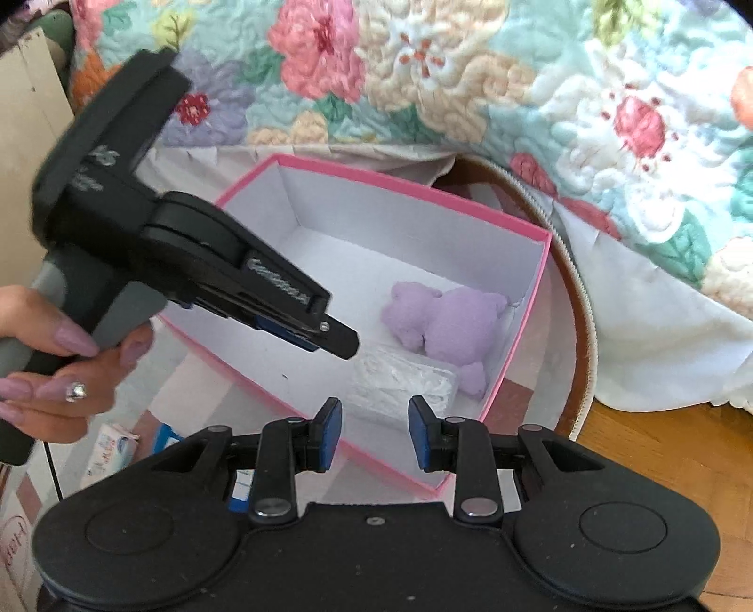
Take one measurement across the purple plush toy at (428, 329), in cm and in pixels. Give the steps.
Physical size ≈ 9.7 cm
Opposite edges: (381, 318), (491, 346)
Size in the image = sqrt((491 - 381)^2 + (346 - 318)^2) = 114 px
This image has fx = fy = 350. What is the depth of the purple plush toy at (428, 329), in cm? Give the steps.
Depth = focal length * physical size / size in the image = 350 * 9.7 / 114 = 29.8 cm
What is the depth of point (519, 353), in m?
0.31
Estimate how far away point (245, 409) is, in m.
0.30
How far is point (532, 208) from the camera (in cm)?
24.6
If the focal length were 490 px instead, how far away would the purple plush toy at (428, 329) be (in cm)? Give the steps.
Depth = focal length * physical size / size in the image = 490 * 9.7 / 114 = 41.7 cm
